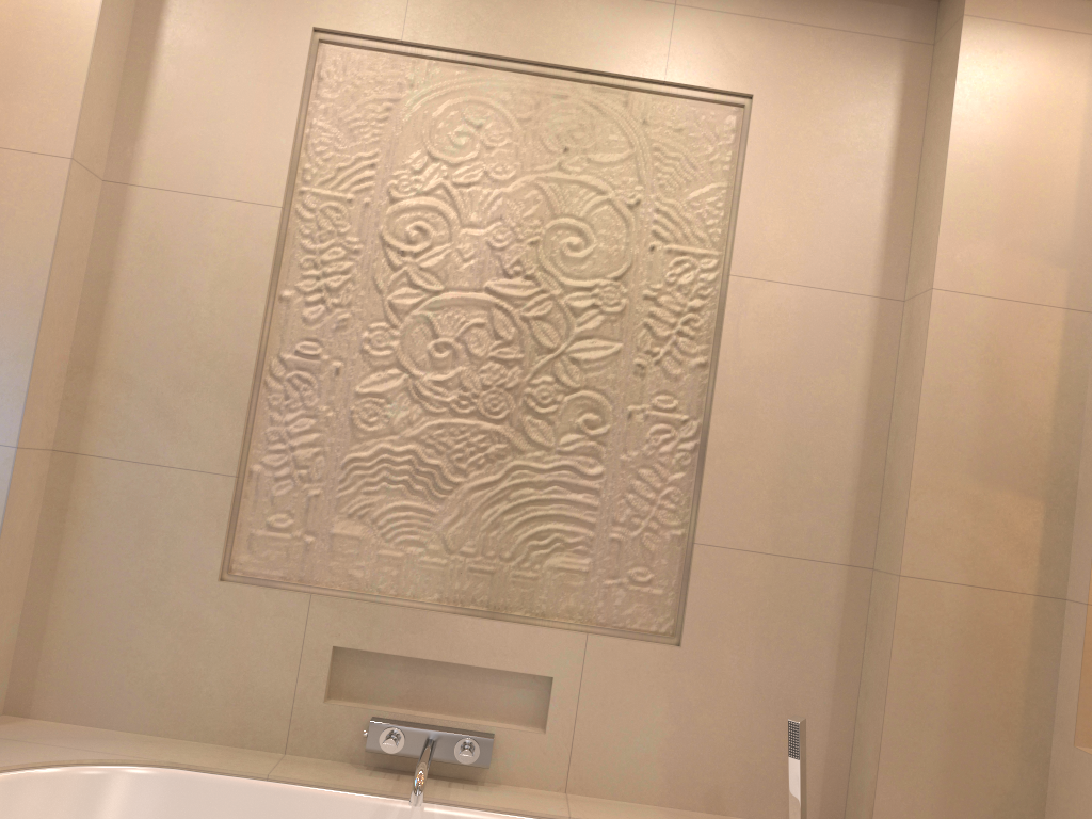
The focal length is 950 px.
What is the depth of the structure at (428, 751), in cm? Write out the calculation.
Edge pixels: (365, 748), (489, 766)
Physical size ≈ 26.6 cm
Apparent size = sqrt((489 - 365)^2 + (766 - 748)^2) = 125 px
Distance = focal length * physical size / apparent size = 950 * 26.6 / 125 = 202.2 cm
